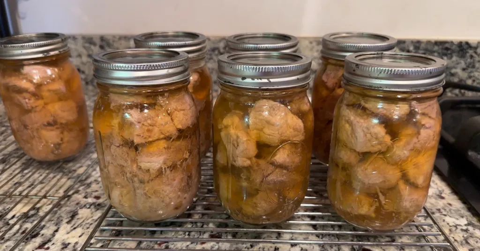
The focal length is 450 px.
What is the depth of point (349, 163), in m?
0.357
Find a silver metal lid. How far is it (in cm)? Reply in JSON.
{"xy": [395, 71], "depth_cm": 32.2}
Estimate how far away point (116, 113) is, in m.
0.346
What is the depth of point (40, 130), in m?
0.443
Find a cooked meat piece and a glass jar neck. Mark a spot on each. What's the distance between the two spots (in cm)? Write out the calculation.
Cooked meat piece: at (146, 125), depth ≈ 34.0 cm
Glass jar neck: at (392, 93), depth ≈ 33.2 cm
Difference in the image plane ≈ 18.2 cm
Depth difference = 34.0 - 33.2 = 0.8 cm
Distance = √(difference in the image plane² + depth difference²) = √(18.2² + 0.8²) = 18.2 cm
